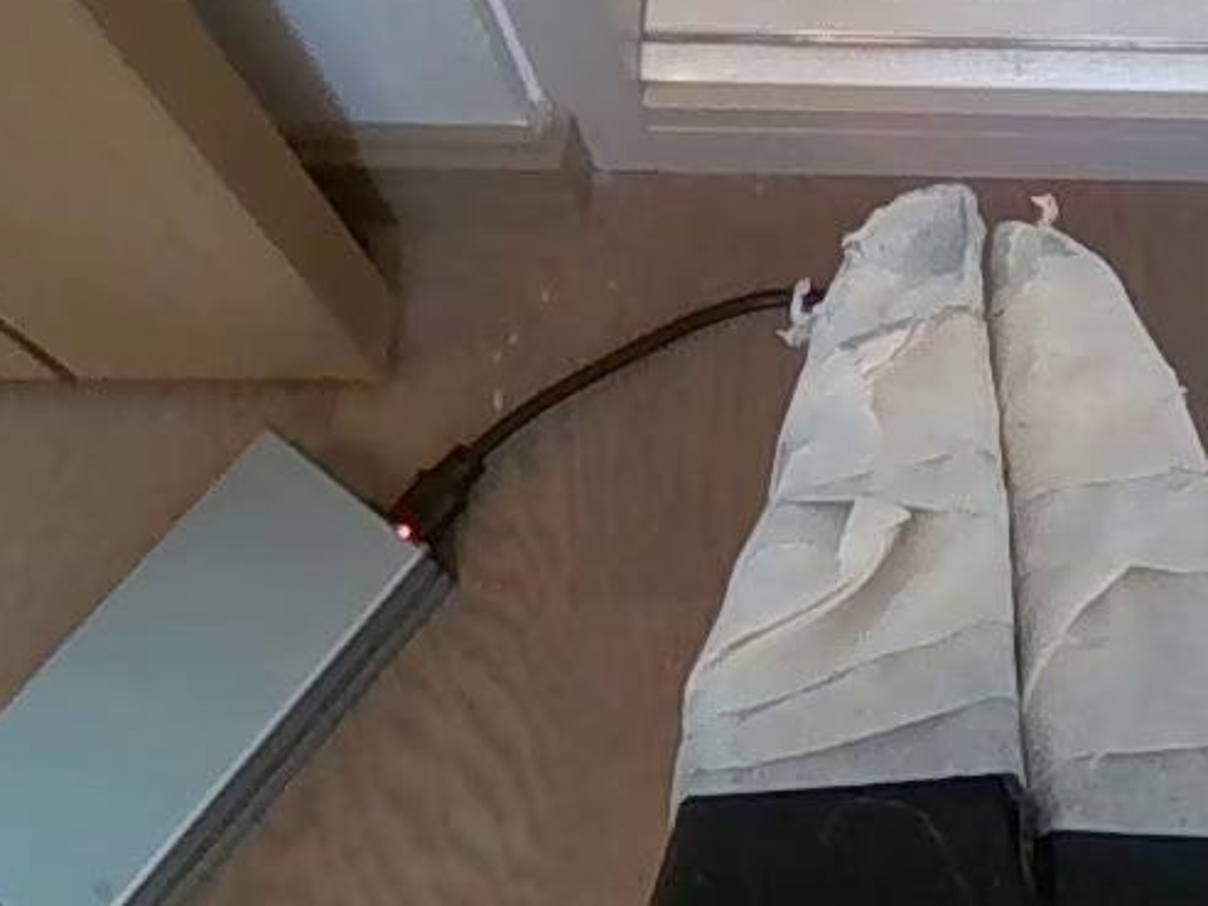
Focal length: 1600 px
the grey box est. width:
0.112 metres
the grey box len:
0.211 metres
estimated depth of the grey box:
0.660 metres
